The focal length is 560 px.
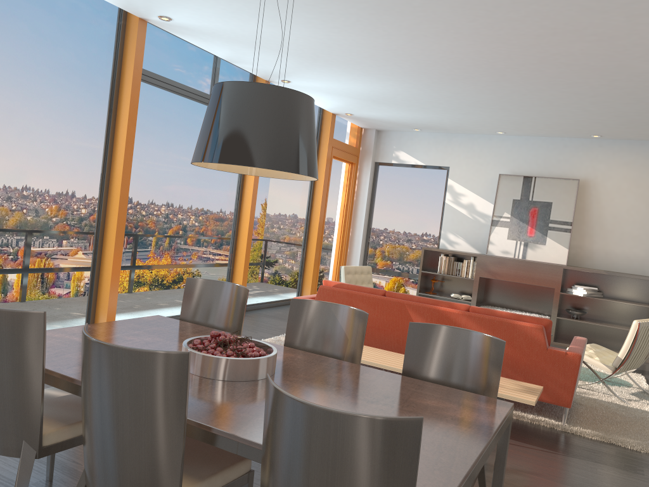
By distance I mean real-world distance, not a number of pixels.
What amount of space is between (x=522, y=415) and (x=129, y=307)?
4.05 m

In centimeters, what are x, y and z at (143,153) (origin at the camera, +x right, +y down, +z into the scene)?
(-192, -90, 595)

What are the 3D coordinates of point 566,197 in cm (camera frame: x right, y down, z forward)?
(373, -63, 865)

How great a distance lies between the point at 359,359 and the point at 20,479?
1587mm

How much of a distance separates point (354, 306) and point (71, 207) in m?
2.80

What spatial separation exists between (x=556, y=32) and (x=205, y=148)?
3.48 metres

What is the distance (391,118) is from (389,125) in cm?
71

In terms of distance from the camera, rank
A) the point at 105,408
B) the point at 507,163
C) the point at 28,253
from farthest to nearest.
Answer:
the point at 507,163, the point at 28,253, the point at 105,408

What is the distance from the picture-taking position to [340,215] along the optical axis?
10129 millimetres

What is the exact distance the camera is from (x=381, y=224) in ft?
33.9

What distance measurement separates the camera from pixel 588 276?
851 centimetres

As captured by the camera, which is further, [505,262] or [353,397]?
[505,262]

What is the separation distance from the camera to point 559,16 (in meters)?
4.21

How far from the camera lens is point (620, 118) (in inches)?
281

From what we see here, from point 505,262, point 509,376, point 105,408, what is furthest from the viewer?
point 505,262

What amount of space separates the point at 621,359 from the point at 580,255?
3.64 meters

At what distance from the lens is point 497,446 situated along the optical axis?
2.51m

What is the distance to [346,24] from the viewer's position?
494 centimetres

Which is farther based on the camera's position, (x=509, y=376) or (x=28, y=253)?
(x=28, y=253)

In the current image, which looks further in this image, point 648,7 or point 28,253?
point 28,253

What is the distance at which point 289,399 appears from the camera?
4.79 ft

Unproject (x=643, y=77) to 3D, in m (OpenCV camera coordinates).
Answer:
(3.06, -1.55, 5.40)

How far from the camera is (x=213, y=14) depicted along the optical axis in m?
5.09
